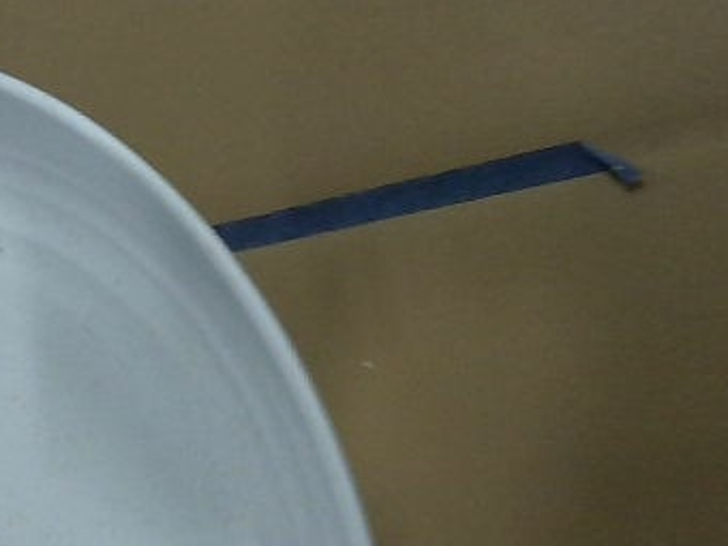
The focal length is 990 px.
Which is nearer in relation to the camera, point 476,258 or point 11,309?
point 11,309

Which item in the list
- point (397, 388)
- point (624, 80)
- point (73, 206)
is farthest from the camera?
point (397, 388)

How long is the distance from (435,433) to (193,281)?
5.34 inches

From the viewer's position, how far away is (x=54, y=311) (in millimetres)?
184

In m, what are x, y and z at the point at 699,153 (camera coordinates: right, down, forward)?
(0.088, -0.032, 0.265)

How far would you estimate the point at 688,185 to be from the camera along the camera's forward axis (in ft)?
0.876

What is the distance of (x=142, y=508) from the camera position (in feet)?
0.590

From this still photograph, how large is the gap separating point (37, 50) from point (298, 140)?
10.1cm

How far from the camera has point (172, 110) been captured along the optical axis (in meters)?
0.312

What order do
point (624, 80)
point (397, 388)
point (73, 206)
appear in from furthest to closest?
point (397, 388) > point (624, 80) > point (73, 206)

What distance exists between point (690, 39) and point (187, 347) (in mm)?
165

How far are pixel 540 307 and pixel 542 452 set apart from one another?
1.59 inches

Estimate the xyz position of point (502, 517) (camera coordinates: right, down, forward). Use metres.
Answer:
(0.039, 0.068, 0.289)

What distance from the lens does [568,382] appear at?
0.281 meters

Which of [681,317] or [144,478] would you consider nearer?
[144,478]

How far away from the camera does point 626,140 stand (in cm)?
27.1

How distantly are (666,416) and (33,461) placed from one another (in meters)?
0.167

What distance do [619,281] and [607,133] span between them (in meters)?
0.040

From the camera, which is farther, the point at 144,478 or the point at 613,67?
the point at 613,67

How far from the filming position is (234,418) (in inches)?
6.82

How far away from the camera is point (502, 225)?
0.928ft

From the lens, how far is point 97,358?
0.182 m

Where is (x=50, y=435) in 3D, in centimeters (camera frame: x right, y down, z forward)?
(-5.8, 3.0, 18.5)
